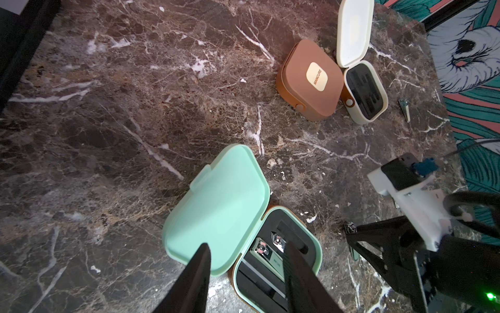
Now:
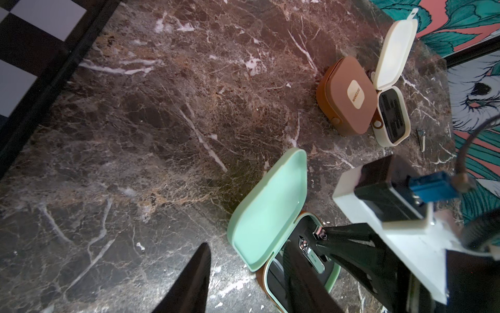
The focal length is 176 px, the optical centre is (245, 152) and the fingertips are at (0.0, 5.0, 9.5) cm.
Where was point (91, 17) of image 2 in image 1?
[11, 50]
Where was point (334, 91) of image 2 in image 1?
[290, 78]
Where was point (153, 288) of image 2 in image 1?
[115, 309]
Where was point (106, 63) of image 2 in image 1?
[37, 94]
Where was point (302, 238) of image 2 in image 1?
[275, 233]
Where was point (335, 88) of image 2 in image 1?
[291, 75]
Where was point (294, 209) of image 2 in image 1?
[261, 205]
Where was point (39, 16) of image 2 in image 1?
out of view
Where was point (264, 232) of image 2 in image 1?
[226, 233]
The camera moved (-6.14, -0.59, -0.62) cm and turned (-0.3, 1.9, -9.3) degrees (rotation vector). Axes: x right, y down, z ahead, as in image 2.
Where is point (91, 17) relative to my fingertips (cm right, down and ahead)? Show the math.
In image 1: (11, 50)
Lens distortion: small
Corrected for the turn = (11, 50) rotated by (0.3, -1.9, 9.3) degrees = (14, 5)
Disparity in x = 14 - 91 = -77 px
Pixels from centre = 14 - 245 = -231 px
Depth = (focal length · move right - pixels from centre · move ahead) / disparity = (176 · (-6.14) - (-231) · (-0.62)) / (-77) = (-1080.64 - 143.22) / (-77) = -1223.86 / (-77) = 15.9 cm
Right of the camera ≈ -14.0 cm
Down from the camera ≈ -11.5 cm
Offset = (right, down, depth) - fingertips = (-14.0, -11.5, 15.9) - (0.0, 5.0, 9.5) = (-14.0, -16.5, 6.4) cm
Between the fingers? no
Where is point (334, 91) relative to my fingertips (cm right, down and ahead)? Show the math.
In image 1: (290, 78)
Lens distortion: small
Corrected for the turn = (290, 78) rotated by (0.3, -1.9, 9.3) degrees = (295, 85)
Disparity in x = 295 - 334 = -39 px
Pixels from centre = 295 - 245 = 50 px
Depth = (focal length · move right - pixels from centre · move ahead) / disparity = (176 · (-6.14) - 50 · (-0.62)) / (-39) = (-1080.64 - (-31)) / (-39) = -1049.64 / (-39) = 26.9 cm
Right of the camera ≈ 13.6 cm
Down from the camera ≈ -8.7 cm
Offset = (right, down, depth) - fingertips = (13.6, -8.7, 26.9) - (0.0, 5.0, 9.5) = (13.6, -13.7, 17.4) cm
Between the fingers? no
